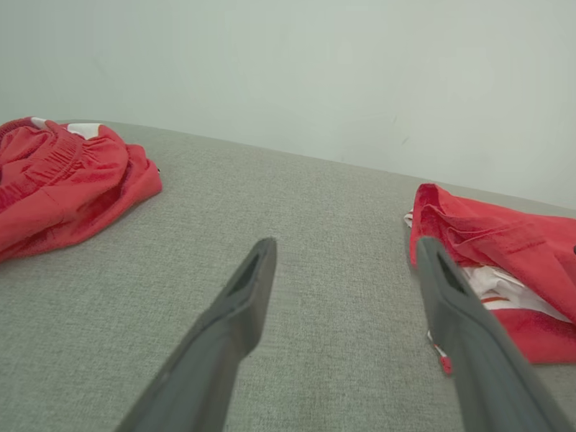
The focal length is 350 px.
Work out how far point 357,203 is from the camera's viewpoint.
approx. 35.3 cm
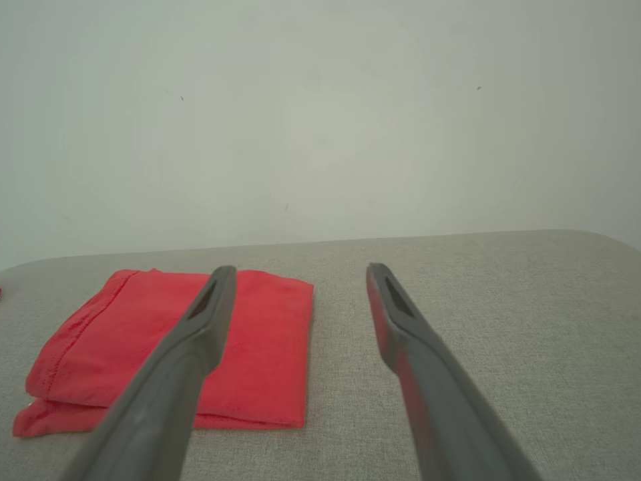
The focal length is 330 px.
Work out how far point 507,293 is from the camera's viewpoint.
approx. 32.6 cm
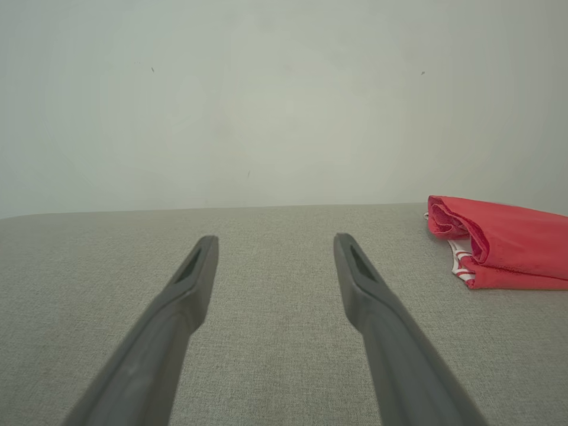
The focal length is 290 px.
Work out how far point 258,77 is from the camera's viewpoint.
approx. 59.1 cm
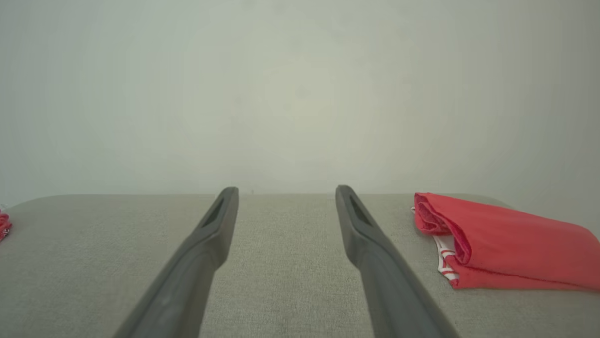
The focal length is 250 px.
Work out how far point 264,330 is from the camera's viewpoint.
approx. 21.6 cm
